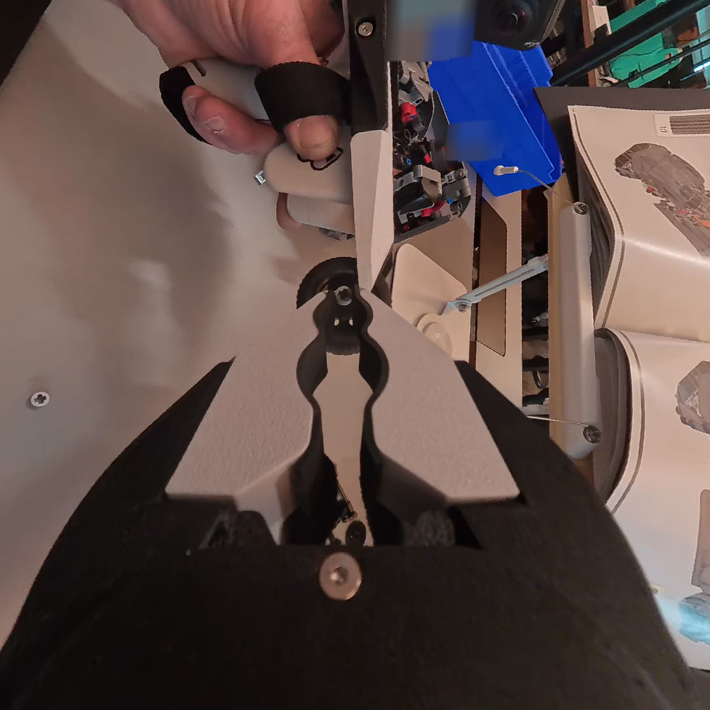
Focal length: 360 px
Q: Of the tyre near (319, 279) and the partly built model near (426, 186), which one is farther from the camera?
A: partly built model
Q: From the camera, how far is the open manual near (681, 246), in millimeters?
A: 276
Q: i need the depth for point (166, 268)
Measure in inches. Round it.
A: 9
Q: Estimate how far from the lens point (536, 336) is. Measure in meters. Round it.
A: 2.16
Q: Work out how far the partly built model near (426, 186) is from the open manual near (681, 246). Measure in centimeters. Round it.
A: 20
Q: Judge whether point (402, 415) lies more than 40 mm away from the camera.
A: Yes.
